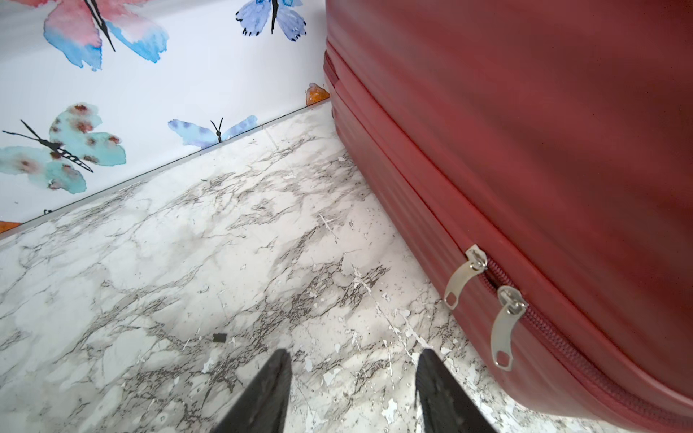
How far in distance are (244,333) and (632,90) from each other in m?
0.304

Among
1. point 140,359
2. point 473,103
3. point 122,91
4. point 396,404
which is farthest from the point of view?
point 122,91

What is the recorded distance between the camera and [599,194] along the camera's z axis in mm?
86

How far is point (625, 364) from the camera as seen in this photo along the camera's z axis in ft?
0.341

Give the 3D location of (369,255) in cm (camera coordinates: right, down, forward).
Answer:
(2.4, 4.0, 29.6)

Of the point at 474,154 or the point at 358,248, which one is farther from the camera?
the point at 358,248

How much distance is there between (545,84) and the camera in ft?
0.291

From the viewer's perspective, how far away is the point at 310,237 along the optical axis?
31.3 centimetres

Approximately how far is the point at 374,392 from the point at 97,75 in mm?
490

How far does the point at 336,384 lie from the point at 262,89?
441 millimetres

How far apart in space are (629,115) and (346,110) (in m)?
0.259

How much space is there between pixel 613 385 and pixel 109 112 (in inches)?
22.06

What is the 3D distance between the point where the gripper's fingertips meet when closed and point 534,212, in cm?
10.4

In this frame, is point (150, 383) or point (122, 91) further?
point (122, 91)

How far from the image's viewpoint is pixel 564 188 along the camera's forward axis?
97 millimetres

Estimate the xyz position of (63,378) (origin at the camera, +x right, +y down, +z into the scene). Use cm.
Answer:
(-28.6, 14.7, 24.2)

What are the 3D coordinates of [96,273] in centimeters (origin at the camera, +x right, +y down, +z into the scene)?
(-31.5, 6.1, 30.1)

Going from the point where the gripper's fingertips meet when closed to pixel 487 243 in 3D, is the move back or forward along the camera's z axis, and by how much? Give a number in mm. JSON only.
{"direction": "forward", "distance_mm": 55}

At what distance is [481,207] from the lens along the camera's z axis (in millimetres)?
144

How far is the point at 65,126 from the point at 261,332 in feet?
1.248

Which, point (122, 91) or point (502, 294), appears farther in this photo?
point (122, 91)

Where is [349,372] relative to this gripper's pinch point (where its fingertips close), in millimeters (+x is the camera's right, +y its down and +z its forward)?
(0, 86, 137)

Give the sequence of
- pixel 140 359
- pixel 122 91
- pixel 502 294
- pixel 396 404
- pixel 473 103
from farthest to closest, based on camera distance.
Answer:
pixel 122 91
pixel 140 359
pixel 396 404
pixel 502 294
pixel 473 103

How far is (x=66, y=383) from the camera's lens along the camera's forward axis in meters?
0.239

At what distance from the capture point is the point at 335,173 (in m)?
0.369

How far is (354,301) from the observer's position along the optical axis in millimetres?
267

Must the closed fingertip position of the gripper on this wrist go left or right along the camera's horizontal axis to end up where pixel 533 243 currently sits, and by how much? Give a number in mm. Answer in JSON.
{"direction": "right", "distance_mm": 93}
